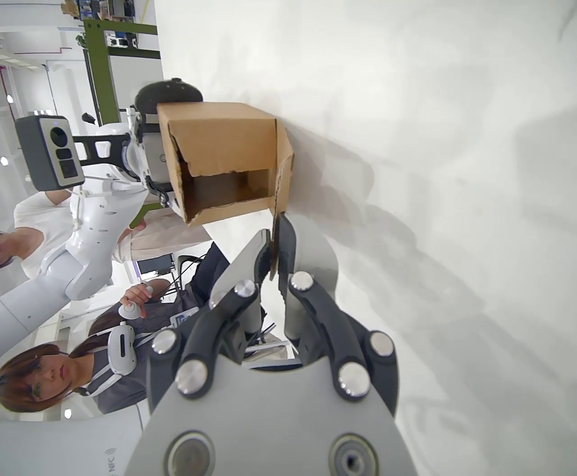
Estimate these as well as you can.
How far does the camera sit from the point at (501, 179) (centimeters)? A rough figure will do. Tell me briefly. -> 7 centimeters from the camera.
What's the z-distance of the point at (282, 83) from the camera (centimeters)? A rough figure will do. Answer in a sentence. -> It's roughly 16 centimeters from the lens.
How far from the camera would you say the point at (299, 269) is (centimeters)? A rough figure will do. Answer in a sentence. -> I'd estimate 9 centimeters.
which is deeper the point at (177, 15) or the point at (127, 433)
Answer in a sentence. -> The point at (177, 15) is farther.
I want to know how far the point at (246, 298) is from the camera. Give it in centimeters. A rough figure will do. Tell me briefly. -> Estimated at 8 centimeters.
